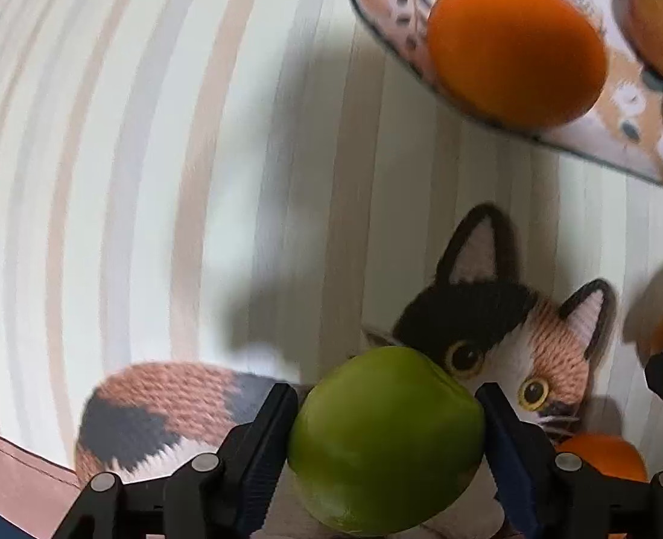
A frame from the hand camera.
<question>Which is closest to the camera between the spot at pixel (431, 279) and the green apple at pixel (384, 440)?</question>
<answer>green apple at pixel (384, 440)</answer>
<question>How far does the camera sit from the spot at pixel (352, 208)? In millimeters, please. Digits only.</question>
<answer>142</answer>
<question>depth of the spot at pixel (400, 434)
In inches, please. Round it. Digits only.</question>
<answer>3</answer>
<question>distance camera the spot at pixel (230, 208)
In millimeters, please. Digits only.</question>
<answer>144</answer>
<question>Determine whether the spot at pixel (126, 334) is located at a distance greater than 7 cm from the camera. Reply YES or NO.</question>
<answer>YES</answer>
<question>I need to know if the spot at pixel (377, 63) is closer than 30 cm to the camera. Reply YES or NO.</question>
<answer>YES</answer>
